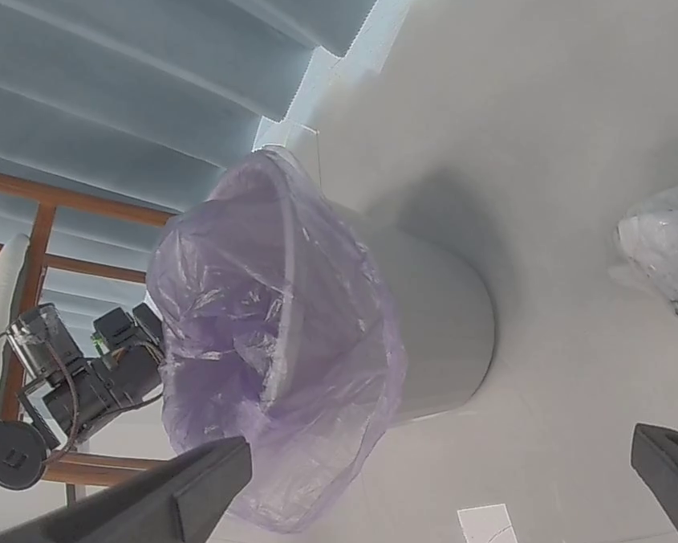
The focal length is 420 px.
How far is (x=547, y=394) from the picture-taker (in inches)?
12.93

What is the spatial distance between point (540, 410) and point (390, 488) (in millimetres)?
222

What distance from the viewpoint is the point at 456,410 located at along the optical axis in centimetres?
40.4

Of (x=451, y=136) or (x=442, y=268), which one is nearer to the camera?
(x=442, y=268)

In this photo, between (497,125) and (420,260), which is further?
(497,125)

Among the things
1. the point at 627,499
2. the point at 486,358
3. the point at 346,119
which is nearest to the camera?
the point at 627,499

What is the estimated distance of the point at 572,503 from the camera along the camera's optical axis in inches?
11.39

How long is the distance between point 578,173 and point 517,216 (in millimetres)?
74

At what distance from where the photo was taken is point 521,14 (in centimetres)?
41.8

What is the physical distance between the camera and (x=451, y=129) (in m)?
0.480

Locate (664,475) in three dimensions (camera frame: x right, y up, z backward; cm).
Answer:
(6.8, -4.7, -6.7)

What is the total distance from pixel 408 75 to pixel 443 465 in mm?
521

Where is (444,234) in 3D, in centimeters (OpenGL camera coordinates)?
(11.9, 4.1, -45.9)

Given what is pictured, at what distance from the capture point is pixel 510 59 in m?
0.421

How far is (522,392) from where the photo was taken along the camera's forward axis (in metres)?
0.349

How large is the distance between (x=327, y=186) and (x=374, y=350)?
49.6 cm

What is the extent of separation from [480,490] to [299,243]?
0.998 ft

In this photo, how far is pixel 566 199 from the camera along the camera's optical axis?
341 mm

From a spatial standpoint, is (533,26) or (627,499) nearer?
(627,499)

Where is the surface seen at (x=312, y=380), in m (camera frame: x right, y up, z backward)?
(-0.015, -0.058, -0.224)

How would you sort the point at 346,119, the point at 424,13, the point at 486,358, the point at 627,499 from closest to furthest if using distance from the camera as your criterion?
1. the point at 627,499
2. the point at 486,358
3. the point at 424,13
4. the point at 346,119

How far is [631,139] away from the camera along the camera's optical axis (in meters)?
0.294

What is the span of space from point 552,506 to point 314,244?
0.301 m
